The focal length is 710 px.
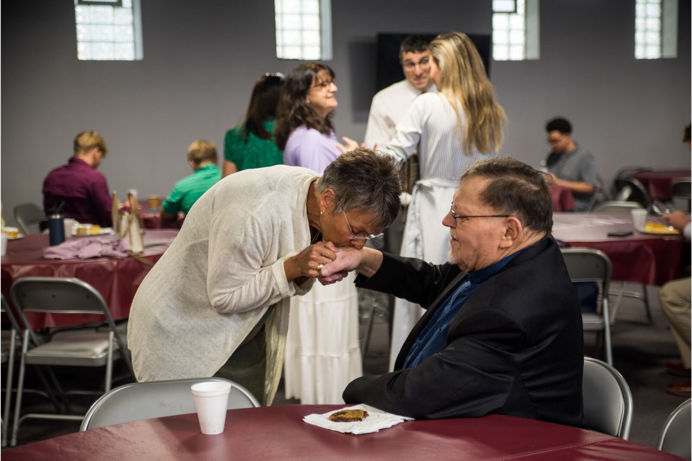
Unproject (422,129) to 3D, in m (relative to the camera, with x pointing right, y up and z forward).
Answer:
(0.37, 0.48, 3.38)

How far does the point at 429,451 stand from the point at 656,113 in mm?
9984

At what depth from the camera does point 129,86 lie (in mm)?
8359

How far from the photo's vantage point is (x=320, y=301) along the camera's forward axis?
11.1 ft

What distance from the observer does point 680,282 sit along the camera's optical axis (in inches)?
149

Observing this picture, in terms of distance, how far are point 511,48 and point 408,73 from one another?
5636 mm

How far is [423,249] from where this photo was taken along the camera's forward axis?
3.50 meters

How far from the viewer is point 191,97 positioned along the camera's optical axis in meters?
8.54

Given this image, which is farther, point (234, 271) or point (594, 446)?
point (234, 271)

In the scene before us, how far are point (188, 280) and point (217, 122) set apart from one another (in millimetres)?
6919

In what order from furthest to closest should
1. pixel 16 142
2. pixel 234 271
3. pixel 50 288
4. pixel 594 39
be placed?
1. pixel 594 39
2. pixel 16 142
3. pixel 50 288
4. pixel 234 271

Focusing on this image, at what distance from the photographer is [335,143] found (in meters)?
3.44

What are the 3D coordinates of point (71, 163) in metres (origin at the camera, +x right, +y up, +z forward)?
(-2.05, 0.50, 5.32)

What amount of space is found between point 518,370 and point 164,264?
103cm

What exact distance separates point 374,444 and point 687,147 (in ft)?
33.5

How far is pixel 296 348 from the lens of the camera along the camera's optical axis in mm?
3518

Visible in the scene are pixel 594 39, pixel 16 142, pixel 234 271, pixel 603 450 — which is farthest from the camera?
pixel 594 39

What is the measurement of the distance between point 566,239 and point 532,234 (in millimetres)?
2372

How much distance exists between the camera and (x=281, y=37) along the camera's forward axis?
28.8ft

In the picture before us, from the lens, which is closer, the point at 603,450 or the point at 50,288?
the point at 603,450

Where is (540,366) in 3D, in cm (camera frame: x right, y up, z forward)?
(42, -29, 154)

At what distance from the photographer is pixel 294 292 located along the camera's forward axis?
1.96m

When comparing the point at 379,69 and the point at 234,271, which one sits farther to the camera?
the point at 379,69
